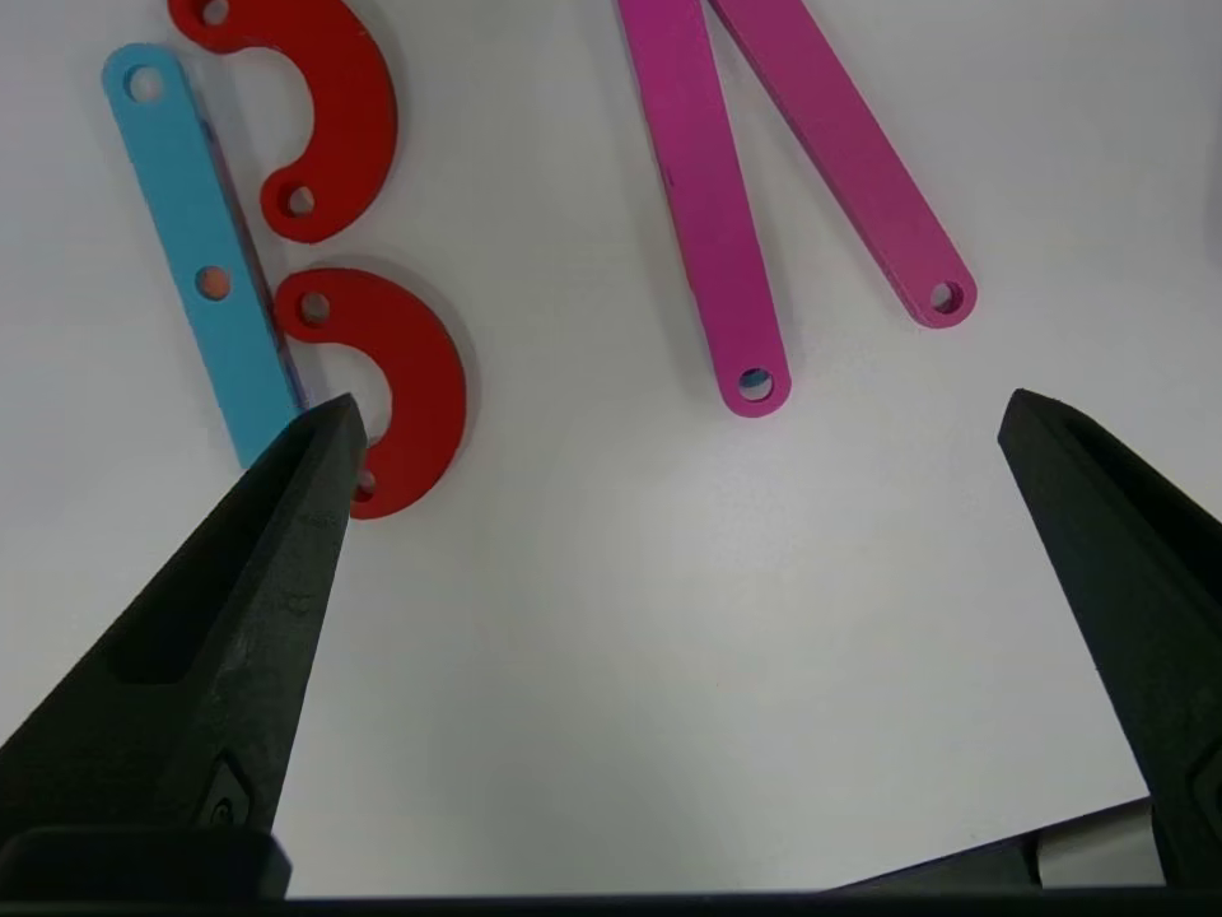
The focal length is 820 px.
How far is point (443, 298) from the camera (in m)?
0.232
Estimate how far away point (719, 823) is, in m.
0.269
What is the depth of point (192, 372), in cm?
23.4
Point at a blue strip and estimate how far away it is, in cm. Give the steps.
Location: (203, 255)
Opposite edges: (168, 263), (245, 235)
Span in pixels = sqrt((245 - 168)^2 + (263 - 235)^2) = 82 px
True span ≈ 2.2 cm
Distance from the camera = focal length * true span / span in pixels = 820 * 2.2 / 82 = 22.0 cm
